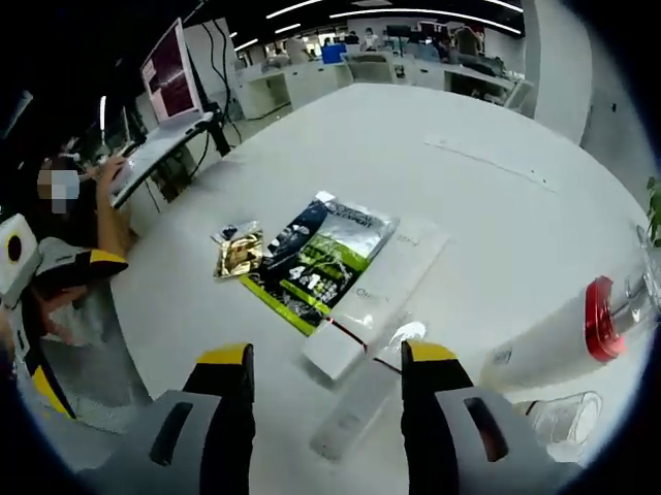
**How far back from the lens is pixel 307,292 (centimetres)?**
~21.2 centimetres

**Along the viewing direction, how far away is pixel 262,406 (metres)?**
~0.149 metres

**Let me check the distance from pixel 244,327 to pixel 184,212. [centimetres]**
~29.5 centimetres

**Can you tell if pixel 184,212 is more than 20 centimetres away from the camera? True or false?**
true

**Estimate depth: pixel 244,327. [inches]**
~7.9 inches

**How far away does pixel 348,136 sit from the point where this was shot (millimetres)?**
~412 millimetres

